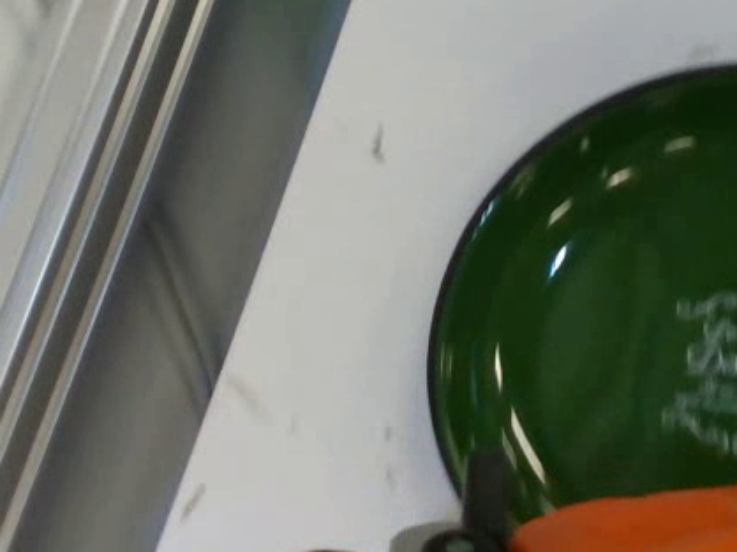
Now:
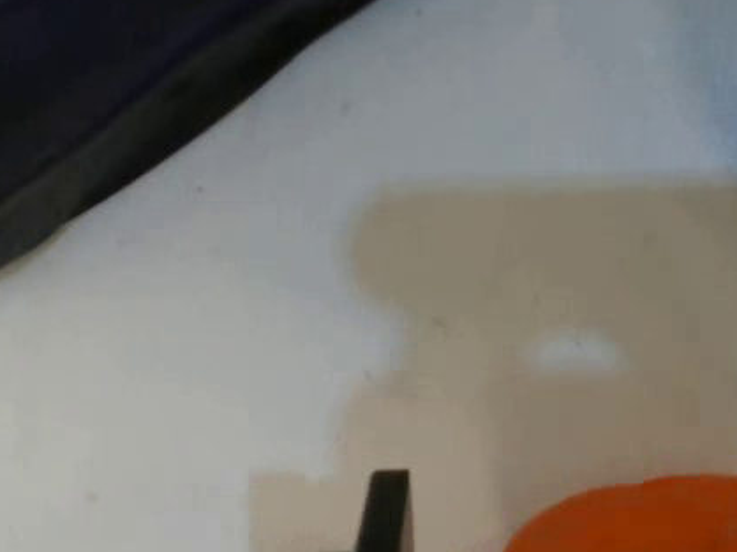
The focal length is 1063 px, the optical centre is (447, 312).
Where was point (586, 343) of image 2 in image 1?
out of view
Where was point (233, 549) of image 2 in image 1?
out of view
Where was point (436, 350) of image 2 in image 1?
out of view
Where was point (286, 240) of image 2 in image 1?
out of view
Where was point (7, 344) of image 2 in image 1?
out of view
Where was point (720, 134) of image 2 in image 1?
out of view
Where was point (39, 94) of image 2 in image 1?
out of view
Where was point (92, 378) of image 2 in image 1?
out of view
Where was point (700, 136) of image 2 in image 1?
out of view
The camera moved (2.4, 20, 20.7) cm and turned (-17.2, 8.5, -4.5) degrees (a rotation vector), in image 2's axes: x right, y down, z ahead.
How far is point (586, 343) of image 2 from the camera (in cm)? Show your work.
Same point in image 1: out of view, so can't triangulate
Estimated depth ~ 22.7 cm
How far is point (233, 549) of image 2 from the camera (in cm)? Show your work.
Same point in image 1: out of view, so can't triangulate
Estimated depth ~ 24.7 cm
